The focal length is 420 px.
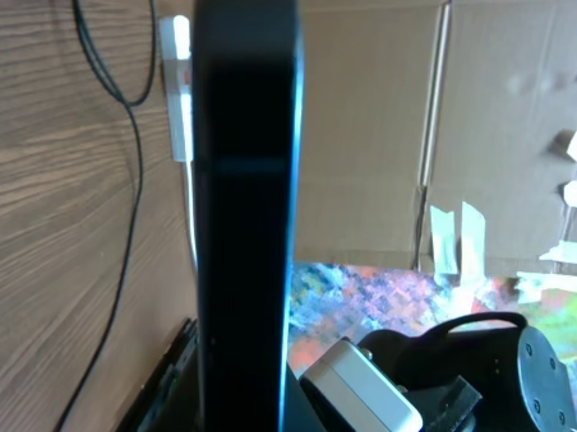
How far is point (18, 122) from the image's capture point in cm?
31.4

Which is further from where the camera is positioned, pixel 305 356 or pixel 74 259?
pixel 305 356

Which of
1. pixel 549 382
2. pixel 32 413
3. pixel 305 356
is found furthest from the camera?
pixel 305 356

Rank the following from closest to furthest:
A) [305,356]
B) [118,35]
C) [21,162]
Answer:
[21,162] → [118,35] → [305,356]

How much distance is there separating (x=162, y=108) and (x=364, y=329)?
33.40 inches

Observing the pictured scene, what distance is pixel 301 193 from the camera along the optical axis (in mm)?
1029

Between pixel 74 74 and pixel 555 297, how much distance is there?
1126 millimetres

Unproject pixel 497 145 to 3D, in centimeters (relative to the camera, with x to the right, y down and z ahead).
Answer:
(44.2, -15.0, 93.4)

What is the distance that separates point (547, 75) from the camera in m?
0.877

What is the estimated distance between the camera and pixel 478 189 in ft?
3.186

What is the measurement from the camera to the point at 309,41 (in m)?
0.903

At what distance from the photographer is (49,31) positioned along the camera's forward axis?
0.342m

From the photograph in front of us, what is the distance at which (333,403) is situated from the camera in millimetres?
157

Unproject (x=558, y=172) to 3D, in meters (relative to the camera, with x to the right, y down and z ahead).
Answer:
(0.570, -0.092, 0.941)

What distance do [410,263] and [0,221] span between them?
931 mm

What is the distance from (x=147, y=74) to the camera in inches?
20.61

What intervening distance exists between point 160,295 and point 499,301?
0.858 meters

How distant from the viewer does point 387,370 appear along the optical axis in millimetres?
254

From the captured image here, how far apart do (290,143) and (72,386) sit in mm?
453

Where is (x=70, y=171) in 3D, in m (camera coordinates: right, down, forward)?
(-0.212, -0.043, 0.383)

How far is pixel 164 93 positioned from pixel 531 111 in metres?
0.749

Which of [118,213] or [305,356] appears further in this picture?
[305,356]
